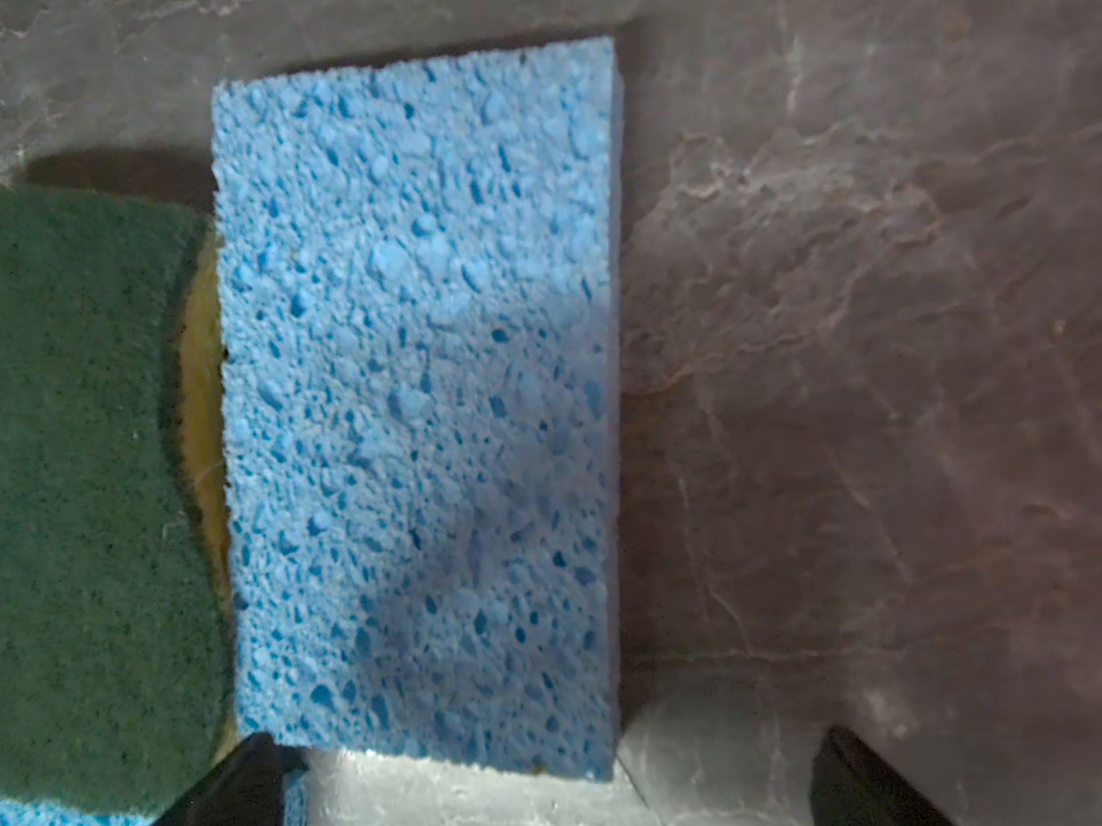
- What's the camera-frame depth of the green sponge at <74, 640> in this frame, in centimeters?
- Approximately 11.1 cm.
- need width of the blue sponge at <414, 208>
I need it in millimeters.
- Close to 74 mm.
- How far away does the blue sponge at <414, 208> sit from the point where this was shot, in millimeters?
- Its depth is about 102 mm.
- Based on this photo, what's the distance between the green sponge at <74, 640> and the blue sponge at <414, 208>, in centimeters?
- I get 10.0 cm.
